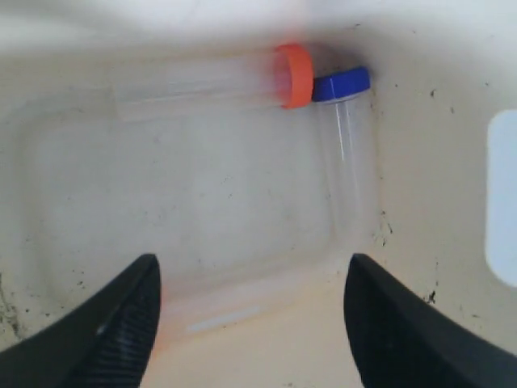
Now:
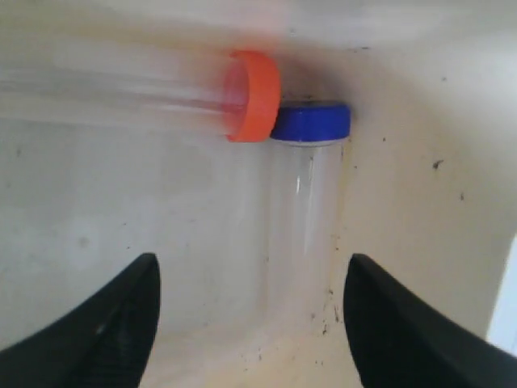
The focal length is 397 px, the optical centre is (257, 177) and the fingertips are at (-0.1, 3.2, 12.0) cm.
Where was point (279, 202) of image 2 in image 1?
[328, 149]
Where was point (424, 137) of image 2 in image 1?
[422, 76]
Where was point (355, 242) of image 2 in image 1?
[392, 171]
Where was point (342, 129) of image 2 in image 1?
[364, 84]
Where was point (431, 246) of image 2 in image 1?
[443, 154]
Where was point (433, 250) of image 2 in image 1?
[445, 157]
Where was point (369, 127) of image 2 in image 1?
[384, 79]
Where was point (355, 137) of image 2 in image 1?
[377, 89]
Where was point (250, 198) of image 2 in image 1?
[307, 149]
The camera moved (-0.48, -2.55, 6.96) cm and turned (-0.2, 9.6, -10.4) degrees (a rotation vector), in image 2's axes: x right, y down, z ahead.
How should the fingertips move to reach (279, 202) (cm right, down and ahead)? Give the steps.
Match in image 1: (328, 149)
Lens distortion: small
Corrected for the turn = (328, 149) rotated by (0.2, -9.6, 10.4) degrees = (265, 155)
Disparity in y = 155 - 202 = -47 px
Pixels from centre = 155 - 177 = -22 px
Depth = (focal length * move down - pixels from centre * move ahead) / disparity = (397 * (-2.55) - (-22) * 6.96) / (-47) = (-1012.35 - (-153.12)) / (-47) = -859.23 / (-47) = 18.3 cm
Right of the camera = (x - centre x) * depth / focal length = (279 - 257) * 18.3 / 397 = 1.0 cm
Down from the camera = (y - centre y) * depth / focal length = (202 - 177) * 18.3 / 397 = 1.2 cm
Offset = (right, down, depth) - fingertips = (1.0, 1.2, 18.3) - (-0.1, 3.2, 12.0) = (1.1, -2.0, 6.3) cm
Between the fingers? no
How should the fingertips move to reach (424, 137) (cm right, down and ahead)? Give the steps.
Match in image 1: (422, 76)
Lens distortion: small
Corrected for the turn = (422, 76) rotated by (0.2, -9.6, 10.4) degrees = (363, 104)
Disparity in x = 363 - 424 = -61 px
Pixels from centre = 363 - 257 = 106 px
Depth = (focal length * move right - pixels from centre * move ahead) / disparity = (397 * (-0.48) - 106 * 6.96) / (-61) = (-190.56 - 737.76) / (-61) = -928.32 / (-61) = 15.2 cm
Right of the camera = (x - centre x) * depth / focal length = (424 - 257) * 15.2 / 397 = 6.4 cm
Down from the camera = (y - centre y) * depth / focal length = (137 - 177) * 15.2 / 397 = -1.5 cm
Offset = (right, down, depth) - fingertips = (6.4, -1.5, 15.2) - (-0.1, 3.2, 12.0) = (6.5, -4.7, 3.2) cm
Between the fingers? no
